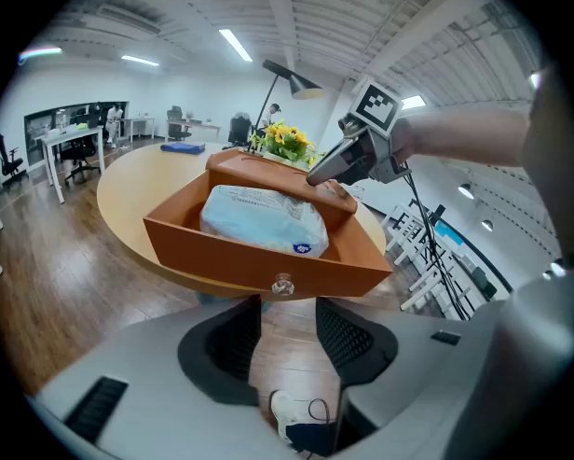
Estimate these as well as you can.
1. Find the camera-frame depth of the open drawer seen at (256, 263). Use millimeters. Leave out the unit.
121
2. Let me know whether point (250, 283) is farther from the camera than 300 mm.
no
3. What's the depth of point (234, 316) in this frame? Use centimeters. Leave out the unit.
7
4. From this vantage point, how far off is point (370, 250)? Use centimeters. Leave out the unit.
18
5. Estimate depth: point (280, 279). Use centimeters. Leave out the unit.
13
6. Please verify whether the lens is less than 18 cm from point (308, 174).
no
